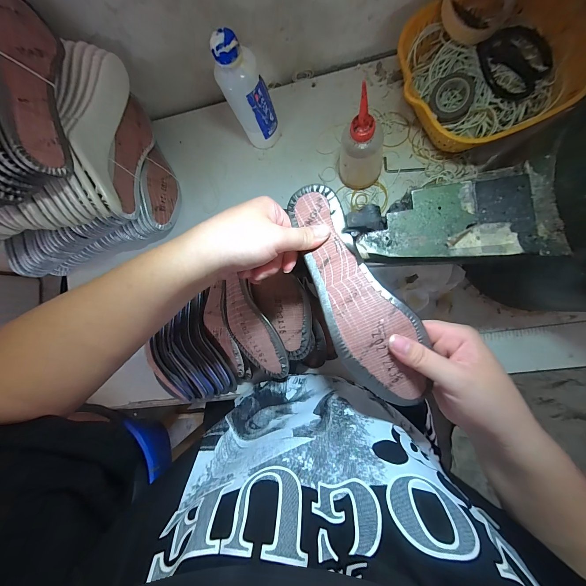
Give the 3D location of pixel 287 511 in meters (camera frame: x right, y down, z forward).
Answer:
(-0.004, 0.148, 0.183)

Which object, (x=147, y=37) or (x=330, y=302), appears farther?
(x=147, y=37)

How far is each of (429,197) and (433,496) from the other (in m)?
0.246

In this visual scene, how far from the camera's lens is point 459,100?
0.372 meters

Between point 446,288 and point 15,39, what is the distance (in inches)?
22.10

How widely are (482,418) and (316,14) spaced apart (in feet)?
1.706

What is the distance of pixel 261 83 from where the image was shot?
1.144 feet

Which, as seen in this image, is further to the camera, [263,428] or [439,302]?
[439,302]

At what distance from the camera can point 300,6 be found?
358mm

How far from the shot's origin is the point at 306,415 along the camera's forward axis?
291 millimetres

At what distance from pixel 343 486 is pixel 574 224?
28.9 cm

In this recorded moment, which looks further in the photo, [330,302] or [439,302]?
[439,302]

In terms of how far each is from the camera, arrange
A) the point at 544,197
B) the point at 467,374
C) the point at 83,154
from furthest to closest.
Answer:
the point at 83,154, the point at 544,197, the point at 467,374

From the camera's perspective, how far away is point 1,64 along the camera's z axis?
0.238 m

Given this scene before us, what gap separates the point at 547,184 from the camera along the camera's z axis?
236 mm

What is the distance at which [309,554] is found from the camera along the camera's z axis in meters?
0.173

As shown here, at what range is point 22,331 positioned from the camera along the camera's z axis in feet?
0.663

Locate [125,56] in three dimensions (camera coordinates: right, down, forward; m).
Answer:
(-0.232, -0.328, 0.375)

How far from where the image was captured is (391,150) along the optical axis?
0.431 m

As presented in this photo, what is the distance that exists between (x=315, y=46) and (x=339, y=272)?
0.394m

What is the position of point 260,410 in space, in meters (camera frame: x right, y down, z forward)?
(-0.039, 0.141, 0.324)

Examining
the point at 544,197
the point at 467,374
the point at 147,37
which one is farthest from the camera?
the point at 147,37

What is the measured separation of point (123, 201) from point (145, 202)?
3.5 cm
